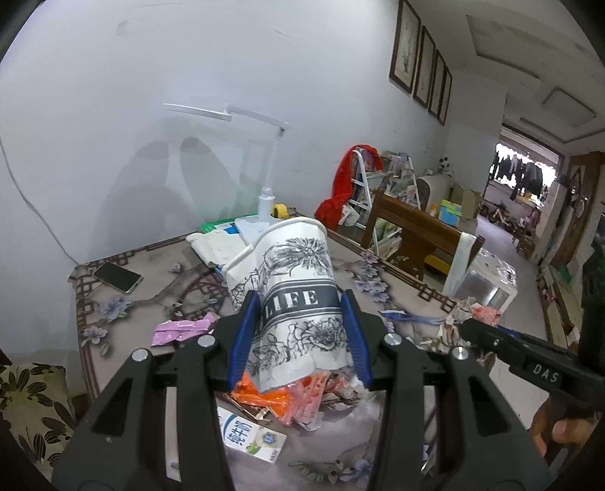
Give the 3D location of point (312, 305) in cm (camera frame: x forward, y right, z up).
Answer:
(10.3, 0.5, -3.1)

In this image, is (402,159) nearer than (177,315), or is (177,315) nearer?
(177,315)

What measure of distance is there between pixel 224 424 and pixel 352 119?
1294 millimetres

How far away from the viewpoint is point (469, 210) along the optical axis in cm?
263.3

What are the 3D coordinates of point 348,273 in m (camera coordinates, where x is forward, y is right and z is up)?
(0.674, 0.140, -0.108)

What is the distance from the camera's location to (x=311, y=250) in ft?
0.392

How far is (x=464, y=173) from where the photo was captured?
287.8 cm

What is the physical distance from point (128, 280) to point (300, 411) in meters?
0.510

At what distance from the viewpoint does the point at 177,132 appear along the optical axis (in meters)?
0.564

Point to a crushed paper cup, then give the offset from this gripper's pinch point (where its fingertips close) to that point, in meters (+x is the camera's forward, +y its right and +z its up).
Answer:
(290,298), offset (-0.027, -0.004, 0.007)

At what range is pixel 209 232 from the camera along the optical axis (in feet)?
2.321

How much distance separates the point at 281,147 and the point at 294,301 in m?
0.865

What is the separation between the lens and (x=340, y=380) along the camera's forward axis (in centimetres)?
33.5

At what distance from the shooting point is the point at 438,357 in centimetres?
6.9

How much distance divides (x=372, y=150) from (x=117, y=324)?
1370mm

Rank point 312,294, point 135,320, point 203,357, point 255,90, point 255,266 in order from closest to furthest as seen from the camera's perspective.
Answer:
point 203,357, point 312,294, point 255,266, point 135,320, point 255,90

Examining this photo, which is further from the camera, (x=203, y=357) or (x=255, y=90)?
(x=255, y=90)

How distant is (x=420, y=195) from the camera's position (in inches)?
74.25
